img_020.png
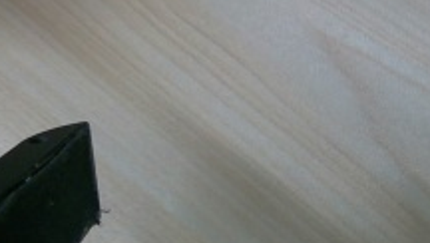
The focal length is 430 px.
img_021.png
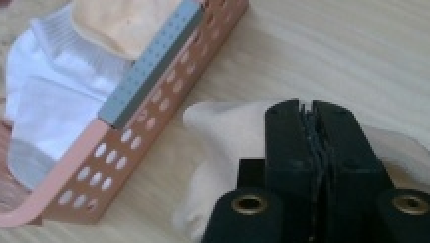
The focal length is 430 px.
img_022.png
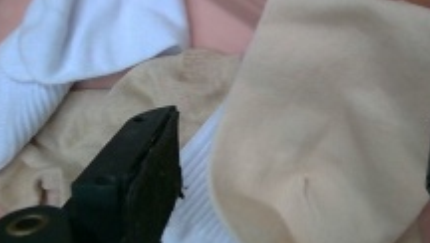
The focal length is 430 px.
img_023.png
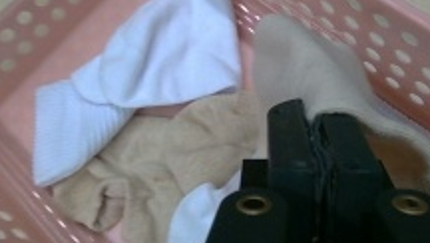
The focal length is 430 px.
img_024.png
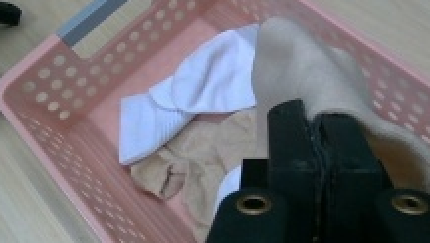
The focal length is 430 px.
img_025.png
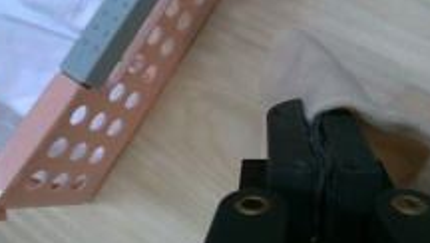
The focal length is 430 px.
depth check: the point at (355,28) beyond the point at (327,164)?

yes

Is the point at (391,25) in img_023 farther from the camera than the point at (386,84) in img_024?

no

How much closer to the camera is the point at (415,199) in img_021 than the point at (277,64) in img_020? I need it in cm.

6.0 cm

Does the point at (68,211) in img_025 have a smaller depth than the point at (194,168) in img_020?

no

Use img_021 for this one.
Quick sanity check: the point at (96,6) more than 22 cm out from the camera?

yes

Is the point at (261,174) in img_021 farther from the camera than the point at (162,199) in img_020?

no

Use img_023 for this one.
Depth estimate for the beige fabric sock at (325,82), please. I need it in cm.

11.9 cm

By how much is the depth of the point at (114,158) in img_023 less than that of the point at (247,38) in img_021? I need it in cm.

4.8 cm

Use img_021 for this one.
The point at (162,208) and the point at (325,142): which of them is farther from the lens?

the point at (162,208)

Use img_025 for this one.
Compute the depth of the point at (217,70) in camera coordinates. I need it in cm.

22.4 cm

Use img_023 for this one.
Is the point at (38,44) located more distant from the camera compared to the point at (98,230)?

yes

